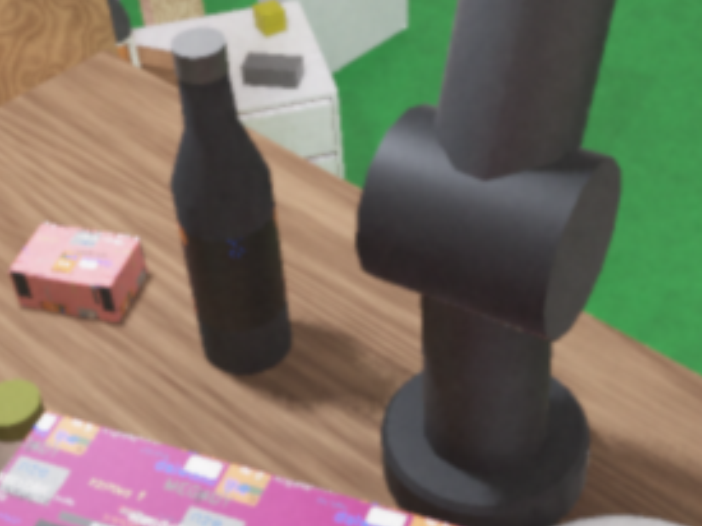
<question>Range to the box located at (x=80, y=271) (centimetres)?</question>
<answer>It's 83.9 cm away.</answer>
<question>Figure out whether point (x=476, y=524) or point (x=409, y=312) is nearer the camera.</question>
<answer>Point (x=476, y=524) is closer to the camera.</answer>
<question>How much distance lies between the bottle located at (x=225, y=215) and point (x=409, y=312), point to point (centimetres)?</question>
<answer>About 17.7 cm, straight-line.</answer>
<question>camera-to-point (x=49, y=228) minus camera-to-point (x=519, y=483) (centimetres)?</question>
<answer>Roughly 19.3 cm farther from the camera.</answer>
<question>What's the camera-distance offset of point (x=580, y=358) beyond point (x=215, y=70) (centimetres)?</question>
<answer>by 12.7 cm</answer>
